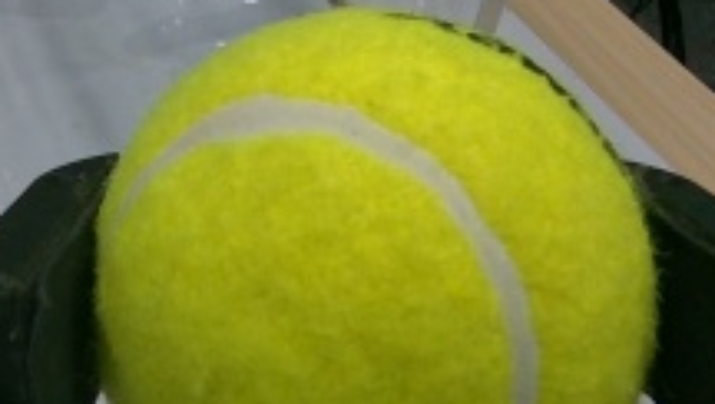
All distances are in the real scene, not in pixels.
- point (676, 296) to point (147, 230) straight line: 6 centimeters.
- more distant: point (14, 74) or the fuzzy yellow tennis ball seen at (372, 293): Point (14, 74).
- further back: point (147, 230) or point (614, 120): Point (614, 120).
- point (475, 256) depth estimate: 6 centimeters.
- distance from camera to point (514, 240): 7 centimeters.
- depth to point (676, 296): 9 centimeters.
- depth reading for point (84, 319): 8 centimeters.
